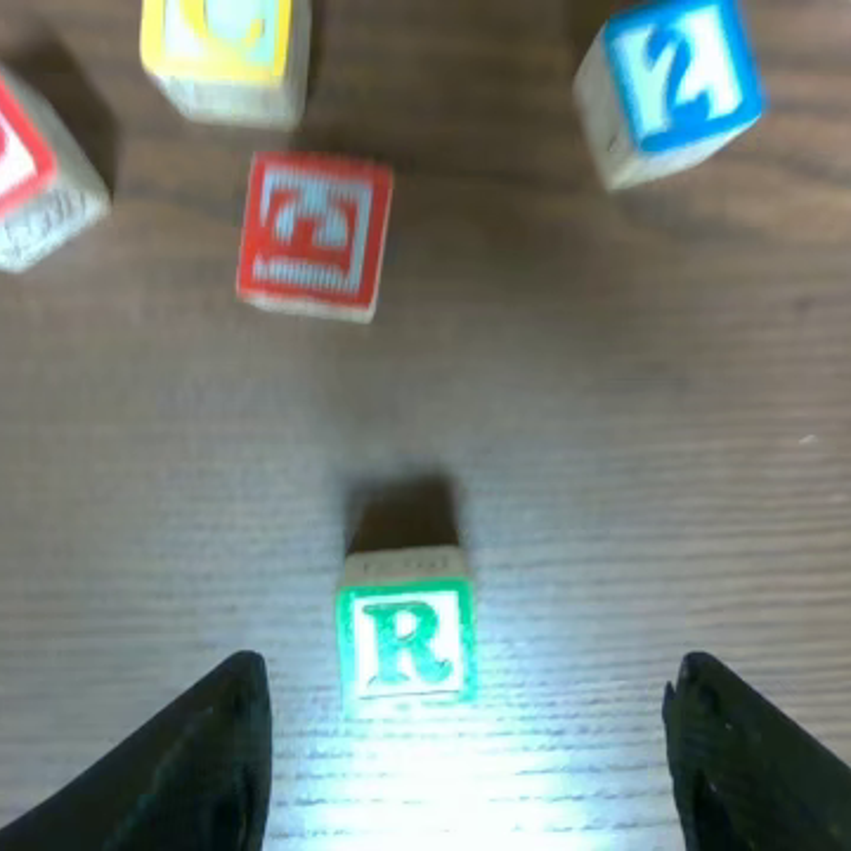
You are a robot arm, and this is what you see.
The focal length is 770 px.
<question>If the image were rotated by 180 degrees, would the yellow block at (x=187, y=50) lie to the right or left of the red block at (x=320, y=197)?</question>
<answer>Right</answer>
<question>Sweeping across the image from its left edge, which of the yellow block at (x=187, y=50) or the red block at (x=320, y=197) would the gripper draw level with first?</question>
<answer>The yellow block</answer>
